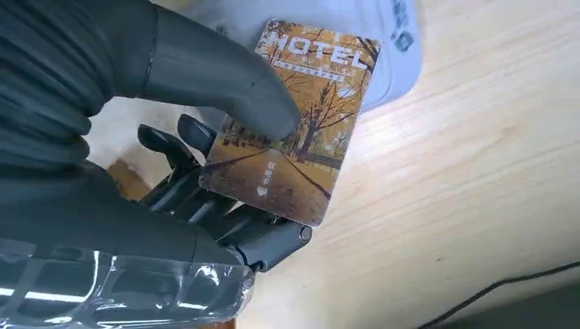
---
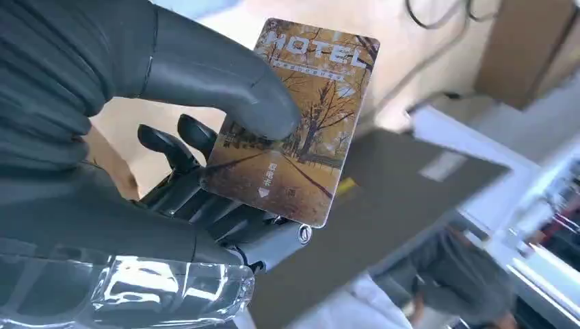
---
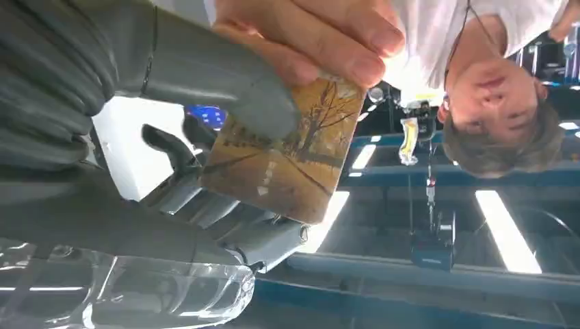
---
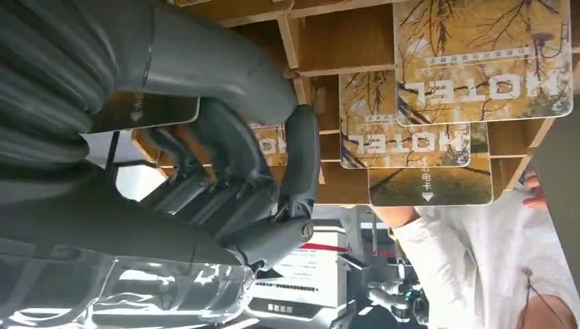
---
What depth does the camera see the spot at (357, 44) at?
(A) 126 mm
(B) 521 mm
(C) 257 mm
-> (A)
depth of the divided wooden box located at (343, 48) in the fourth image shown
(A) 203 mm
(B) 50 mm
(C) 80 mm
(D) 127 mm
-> (D)
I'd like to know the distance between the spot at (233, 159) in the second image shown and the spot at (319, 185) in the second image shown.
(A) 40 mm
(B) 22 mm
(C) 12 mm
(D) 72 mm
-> (A)
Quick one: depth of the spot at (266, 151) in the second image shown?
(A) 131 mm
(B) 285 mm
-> (A)
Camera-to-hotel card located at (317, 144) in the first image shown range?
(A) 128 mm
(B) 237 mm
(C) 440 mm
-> (A)
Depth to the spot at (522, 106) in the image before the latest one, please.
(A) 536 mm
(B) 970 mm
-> (A)
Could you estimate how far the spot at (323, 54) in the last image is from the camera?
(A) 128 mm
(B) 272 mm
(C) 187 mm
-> (A)
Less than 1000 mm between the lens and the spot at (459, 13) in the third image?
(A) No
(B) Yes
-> (B)
